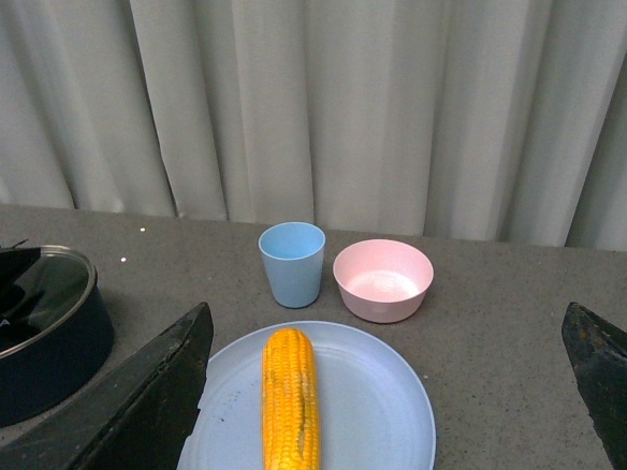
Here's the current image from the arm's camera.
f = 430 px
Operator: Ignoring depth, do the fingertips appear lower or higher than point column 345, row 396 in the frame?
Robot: higher
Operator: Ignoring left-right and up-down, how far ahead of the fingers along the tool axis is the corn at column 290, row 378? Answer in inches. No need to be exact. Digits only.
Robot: 7
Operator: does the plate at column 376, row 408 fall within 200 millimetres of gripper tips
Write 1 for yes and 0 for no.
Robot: 0
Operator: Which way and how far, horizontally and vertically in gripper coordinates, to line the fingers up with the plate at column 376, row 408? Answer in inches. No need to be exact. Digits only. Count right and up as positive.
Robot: 1, -11
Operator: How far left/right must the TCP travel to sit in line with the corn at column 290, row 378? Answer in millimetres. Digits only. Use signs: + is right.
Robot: -55
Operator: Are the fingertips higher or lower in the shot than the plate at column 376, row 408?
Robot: higher
